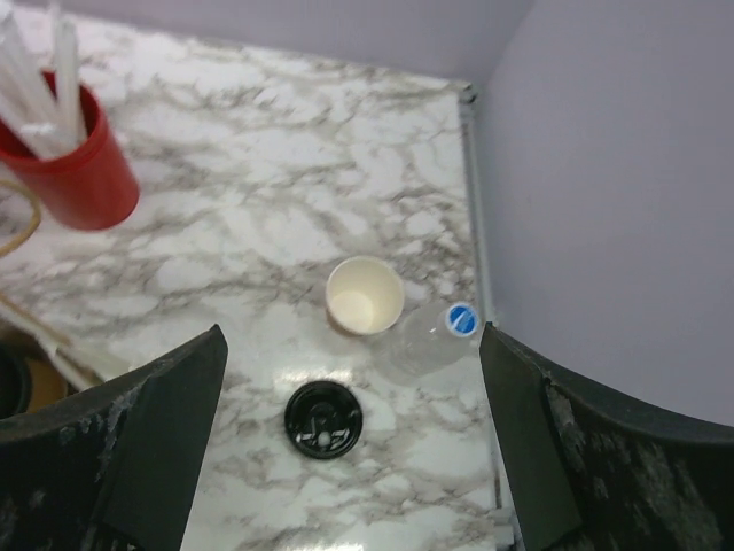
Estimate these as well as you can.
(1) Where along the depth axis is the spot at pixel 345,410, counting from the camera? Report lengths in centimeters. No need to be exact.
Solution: I'd say 53 cm.
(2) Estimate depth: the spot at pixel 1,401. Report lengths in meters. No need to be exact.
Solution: Around 0.36 m.
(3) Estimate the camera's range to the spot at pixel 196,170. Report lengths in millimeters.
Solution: Approximately 599 mm.
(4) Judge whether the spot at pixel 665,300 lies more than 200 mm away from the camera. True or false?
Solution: true
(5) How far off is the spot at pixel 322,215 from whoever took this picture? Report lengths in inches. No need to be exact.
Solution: The spot at pixel 322,215 sits about 24 in away.
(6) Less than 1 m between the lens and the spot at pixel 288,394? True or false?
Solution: true
